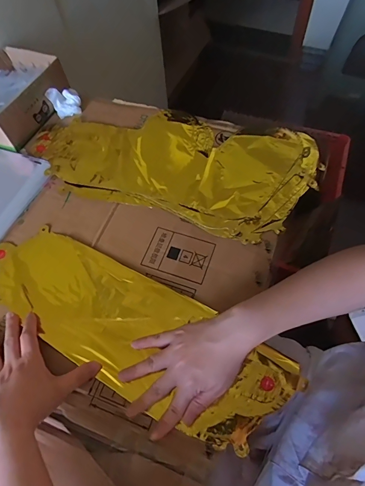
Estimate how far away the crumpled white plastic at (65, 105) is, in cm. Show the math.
Opposite edges: (45, 97), (79, 97)
True size ≈ 6.2 cm
Apparent size = 79 − 45 = 34 px
Focal length ≈ 330 px
Distance = focal length × true size / apparent size = 330 × 6.2 / 34 = 60.2 cm
